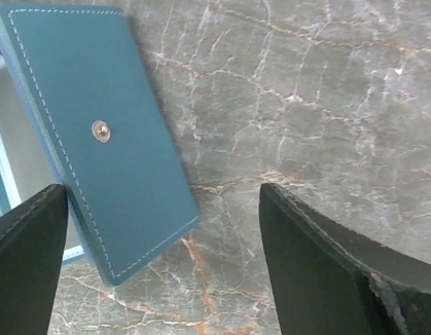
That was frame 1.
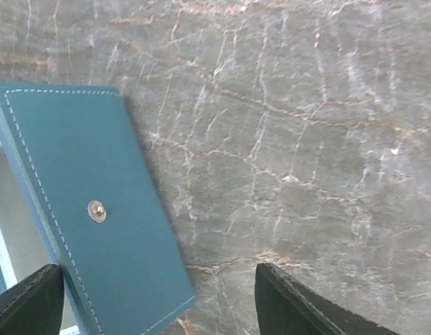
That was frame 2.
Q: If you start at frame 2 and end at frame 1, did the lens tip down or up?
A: Down.
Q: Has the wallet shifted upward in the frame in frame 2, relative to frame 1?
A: No.
